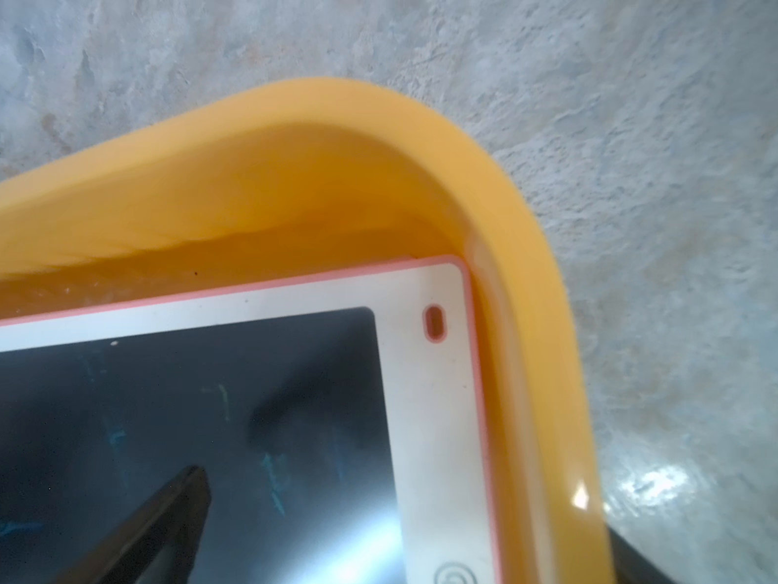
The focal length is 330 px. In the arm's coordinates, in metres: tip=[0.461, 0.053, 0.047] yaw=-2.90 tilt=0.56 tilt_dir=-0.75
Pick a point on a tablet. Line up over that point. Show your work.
Tablet: at (306, 384)
Spot straight below the gripper: (371, 485)
Offset right in the image ≈ -0.019 m
Offset up in the image ≈ 0.026 m
Image right, in the arm's axes = (cos(yaw), sin(yaw)) = (cos(-2.90), sin(-2.90)) = (-0.971, -0.239)
Image up, in the arm's axes = (-sin(yaw), cos(yaw)) = (0.239, -0.971)
Move = offset right × image right + offset up × image up = -0.019 × (-0.971, -0.239) + 0.026 × (0.239, -0.971) = (0.025, -0.021) m
Goal = tip + move = (0.461, 0.053) + (0.025, -0.021) = (0.486, 0.032) m
Distance to move = √(0.025² + (-0.021)²) = 0.033 m
Already lined up (within 0.02 m)? 0.033 ≥ 0.02, so no
